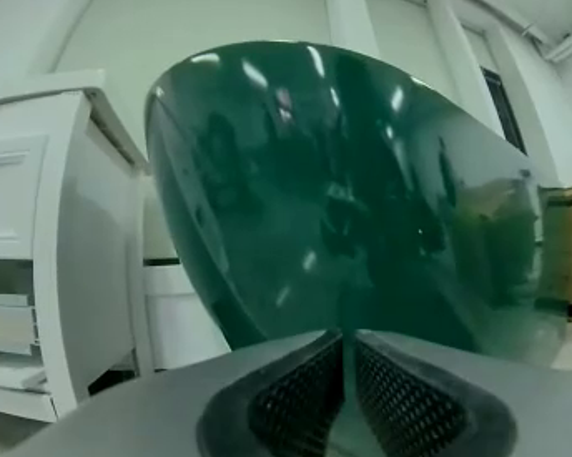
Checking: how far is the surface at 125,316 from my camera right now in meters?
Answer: It's roughly 0.68 meters from the lens.
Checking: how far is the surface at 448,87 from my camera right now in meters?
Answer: It's roughly 1.48 meters from the lens.
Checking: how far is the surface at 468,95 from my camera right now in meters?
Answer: It's roughly 1.48 meters from the lens.
